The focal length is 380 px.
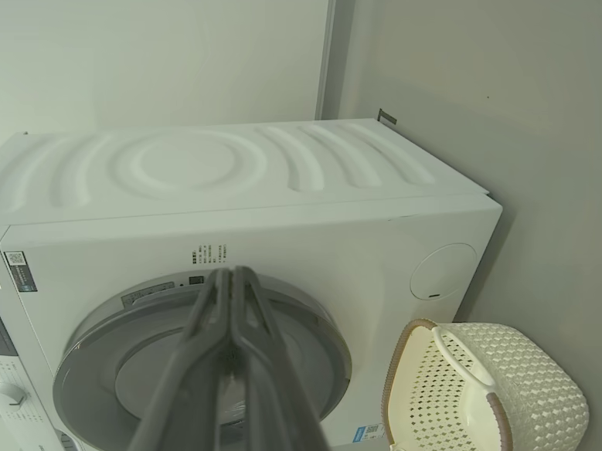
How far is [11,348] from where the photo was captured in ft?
1.56

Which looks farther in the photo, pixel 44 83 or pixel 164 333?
pixel 44 83

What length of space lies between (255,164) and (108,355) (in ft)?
1.17

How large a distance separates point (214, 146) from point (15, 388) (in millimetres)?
499

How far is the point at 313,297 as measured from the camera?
22.70 inches

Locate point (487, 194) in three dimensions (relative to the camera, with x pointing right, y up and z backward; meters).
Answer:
(0.274, 0.045, -0.626)

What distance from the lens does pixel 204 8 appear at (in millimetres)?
884

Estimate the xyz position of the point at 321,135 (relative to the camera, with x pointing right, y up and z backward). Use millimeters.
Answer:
(38, 174, -764)

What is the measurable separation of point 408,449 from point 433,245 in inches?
14.42

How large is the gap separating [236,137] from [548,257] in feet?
1.66

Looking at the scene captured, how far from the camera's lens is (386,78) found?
3.073ft

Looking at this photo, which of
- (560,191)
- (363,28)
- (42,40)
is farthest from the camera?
(363,28)

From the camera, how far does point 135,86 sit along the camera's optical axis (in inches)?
36.28

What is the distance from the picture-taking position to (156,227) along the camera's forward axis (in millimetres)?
450

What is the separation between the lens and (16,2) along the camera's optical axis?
75.6cm

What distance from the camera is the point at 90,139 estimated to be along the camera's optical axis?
0.64 metres

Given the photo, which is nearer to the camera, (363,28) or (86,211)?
(86,211)

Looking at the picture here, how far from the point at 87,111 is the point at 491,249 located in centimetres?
93.8

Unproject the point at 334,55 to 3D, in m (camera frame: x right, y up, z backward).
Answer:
(0.084, 0.445, -1.035)

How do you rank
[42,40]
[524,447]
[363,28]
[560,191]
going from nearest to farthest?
[524,447], [560,191], [42,40], [363,28]

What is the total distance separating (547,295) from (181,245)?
0.48 meters

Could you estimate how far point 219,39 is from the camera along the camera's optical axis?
0.93 metres
